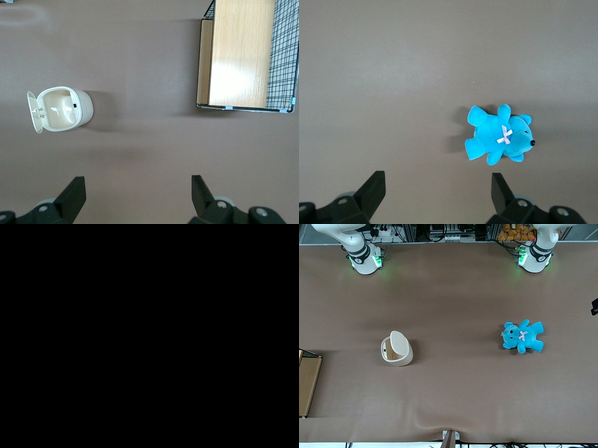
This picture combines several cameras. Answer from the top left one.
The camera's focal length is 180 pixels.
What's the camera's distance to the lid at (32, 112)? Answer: around 47.8 centimeters
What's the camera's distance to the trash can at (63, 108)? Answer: around 57.9 centimeters
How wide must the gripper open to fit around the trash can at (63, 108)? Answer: around 12.9 centimeters
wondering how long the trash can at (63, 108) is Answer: around 18.6 centimeters
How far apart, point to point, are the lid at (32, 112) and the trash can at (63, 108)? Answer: around 10.8 centimeters
